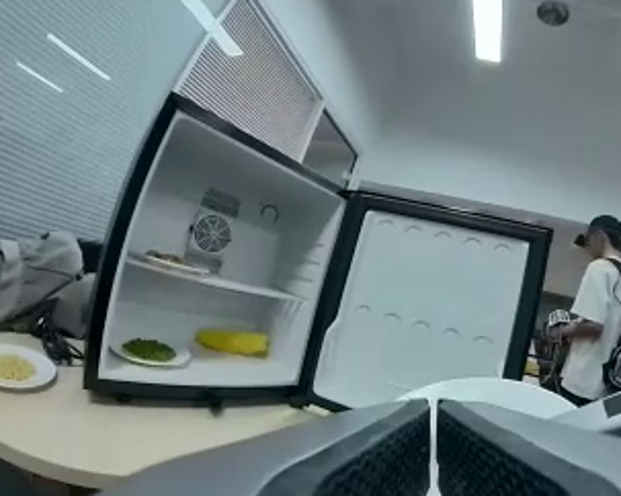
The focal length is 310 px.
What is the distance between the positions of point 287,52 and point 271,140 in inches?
24.35

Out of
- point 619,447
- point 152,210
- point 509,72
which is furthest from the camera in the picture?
point 509,72

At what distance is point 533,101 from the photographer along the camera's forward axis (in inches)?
95.27

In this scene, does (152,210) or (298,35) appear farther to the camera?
(298,35)

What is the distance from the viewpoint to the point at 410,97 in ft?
10.339

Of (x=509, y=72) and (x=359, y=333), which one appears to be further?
(x=509, y=72)

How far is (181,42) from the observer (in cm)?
143.8

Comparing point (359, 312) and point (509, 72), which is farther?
point (509, 72)

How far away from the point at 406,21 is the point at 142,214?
2974mm

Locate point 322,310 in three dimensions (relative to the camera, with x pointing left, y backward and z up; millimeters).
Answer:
(-22, -642, -127)

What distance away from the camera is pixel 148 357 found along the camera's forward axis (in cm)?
55.1

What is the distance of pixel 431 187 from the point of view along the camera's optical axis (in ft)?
9.582

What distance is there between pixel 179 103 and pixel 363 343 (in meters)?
0.523

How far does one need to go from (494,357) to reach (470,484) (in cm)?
48.7

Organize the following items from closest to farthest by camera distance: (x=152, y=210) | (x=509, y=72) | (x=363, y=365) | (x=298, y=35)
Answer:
(x=363, y=365), (x=152, y=210), (x=298, y=35), (x=509, y=72)

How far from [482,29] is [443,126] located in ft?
4.570

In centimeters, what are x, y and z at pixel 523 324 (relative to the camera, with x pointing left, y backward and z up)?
(-35.7, -43.8, -14.0)

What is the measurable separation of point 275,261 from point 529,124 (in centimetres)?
302.4

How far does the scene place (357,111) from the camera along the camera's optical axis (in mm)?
2938

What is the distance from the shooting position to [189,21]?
1424mm

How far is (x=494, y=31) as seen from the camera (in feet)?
5.041

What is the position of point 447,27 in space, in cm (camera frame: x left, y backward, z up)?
(-110.4, -229.4, 207.3)

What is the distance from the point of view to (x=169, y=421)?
481 mm
